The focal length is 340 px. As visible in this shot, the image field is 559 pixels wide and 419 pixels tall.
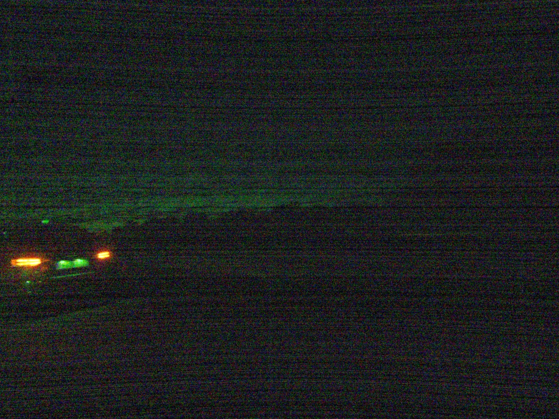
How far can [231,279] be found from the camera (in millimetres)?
9237

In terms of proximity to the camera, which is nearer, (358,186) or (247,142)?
(358,186)

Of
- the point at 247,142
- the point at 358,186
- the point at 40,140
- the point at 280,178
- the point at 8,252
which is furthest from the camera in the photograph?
the point at 40,140

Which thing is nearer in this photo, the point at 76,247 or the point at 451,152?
the point at 76,247

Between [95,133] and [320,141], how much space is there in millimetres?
24477

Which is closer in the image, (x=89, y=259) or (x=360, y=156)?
(x=89, y=259)

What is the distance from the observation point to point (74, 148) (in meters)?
35.6

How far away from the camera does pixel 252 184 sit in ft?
69.7

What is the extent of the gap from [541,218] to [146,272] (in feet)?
115

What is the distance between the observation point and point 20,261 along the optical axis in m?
5.26

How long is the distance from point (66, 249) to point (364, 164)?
13.5m

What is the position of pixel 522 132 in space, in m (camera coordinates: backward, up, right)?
(-32.13, 7.17, 23.45)

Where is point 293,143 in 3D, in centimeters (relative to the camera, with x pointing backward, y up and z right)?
(-2303, 425, 101)

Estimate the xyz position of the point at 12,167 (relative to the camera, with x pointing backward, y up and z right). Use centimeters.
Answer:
(-4008, 453, -2994)

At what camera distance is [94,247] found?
5626 millimetres

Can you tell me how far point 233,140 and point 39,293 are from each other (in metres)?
13.4

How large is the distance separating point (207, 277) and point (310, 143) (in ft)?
37.5

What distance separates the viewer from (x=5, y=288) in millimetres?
5433

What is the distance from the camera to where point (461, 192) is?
37.0 metres

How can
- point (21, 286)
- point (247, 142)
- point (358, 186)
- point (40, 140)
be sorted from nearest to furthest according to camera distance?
point (21, 286) < point (358, 186) < point (247, 142) < point (40, 140)

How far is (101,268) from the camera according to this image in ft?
18.1

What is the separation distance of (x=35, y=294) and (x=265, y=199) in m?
15.4

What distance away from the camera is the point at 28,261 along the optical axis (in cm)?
516
